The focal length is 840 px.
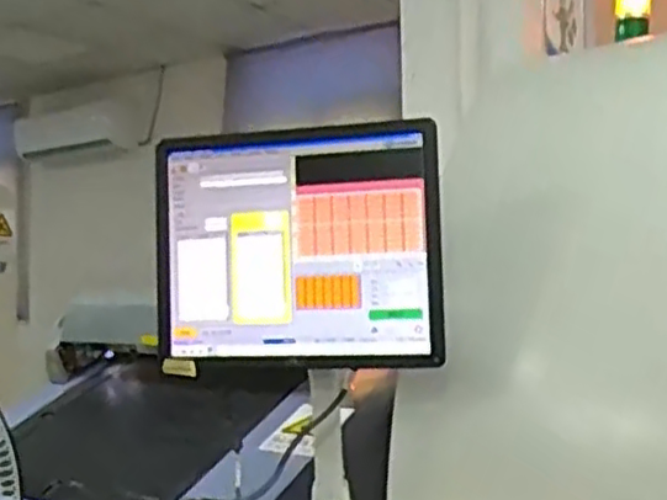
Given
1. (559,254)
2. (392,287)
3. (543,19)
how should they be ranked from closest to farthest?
(392,287) < (559,254) < (543,19)

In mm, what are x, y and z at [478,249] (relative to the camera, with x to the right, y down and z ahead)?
(205, -1, 1188)

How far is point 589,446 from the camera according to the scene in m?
1.28

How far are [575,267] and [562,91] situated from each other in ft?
1.34

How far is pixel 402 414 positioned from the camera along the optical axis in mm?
1174

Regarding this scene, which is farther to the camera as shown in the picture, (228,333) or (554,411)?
(554,411)

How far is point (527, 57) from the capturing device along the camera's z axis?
2.21m

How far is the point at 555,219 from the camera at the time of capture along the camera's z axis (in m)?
1.23

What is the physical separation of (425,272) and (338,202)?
147 mm

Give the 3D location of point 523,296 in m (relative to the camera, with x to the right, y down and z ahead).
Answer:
(0.276, 0.067, 1.229)

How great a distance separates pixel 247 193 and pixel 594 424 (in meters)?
0.64

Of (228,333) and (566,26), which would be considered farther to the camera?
(566,26)

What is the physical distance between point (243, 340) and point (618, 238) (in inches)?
22.75

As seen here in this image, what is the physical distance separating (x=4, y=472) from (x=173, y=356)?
252 mm

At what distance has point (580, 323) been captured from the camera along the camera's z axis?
1.25 meters

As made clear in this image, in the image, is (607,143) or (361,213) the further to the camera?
(607,143)

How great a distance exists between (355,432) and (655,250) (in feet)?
3.43

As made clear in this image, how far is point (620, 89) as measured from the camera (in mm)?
1455

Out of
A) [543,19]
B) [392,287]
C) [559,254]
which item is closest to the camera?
[392,287]

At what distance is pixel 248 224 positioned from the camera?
1.12 metres

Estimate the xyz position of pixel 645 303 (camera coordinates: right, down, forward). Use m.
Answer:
(0.468, 0.080, 1.274)

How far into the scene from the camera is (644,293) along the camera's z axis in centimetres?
127.1

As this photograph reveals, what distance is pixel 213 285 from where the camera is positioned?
1.14 m
